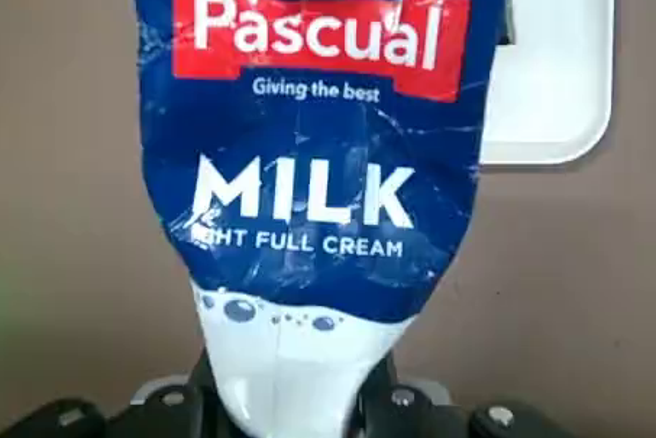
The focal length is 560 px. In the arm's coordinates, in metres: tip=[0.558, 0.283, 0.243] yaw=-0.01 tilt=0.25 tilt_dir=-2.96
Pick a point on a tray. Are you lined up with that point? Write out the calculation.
Tray: at (551, 97)
Spot straight below the gripper: (304, 348)
Error right in the picture ≈ 0.089 m
Error up in the picture ≈ 0.056 m
Picture right, in the arm's axes = (cos(yaw), sin(yaw)) = (cos(-0.01), sin(-0.01)) = (1.000, -0.010)
Picture up, in the arm's axes = (-sin(yaw), cos(yaw)) = (0.010, 1.000)
Move = error right × picture right + error up × picture up = 0.089 × (1.000, -0.010) + 0.056 × (0.010, 1.000) = (0.090, 0.055) m
New position = tip + move = (0.558, 0.283) + (0.090, 0.055) = (0.648, 0.338) m
Distance to move = √(0.090² + 0.055²) = 0.105 m
Lined up (within 0.02 m)? 0.105 ≥ 0.02, so no
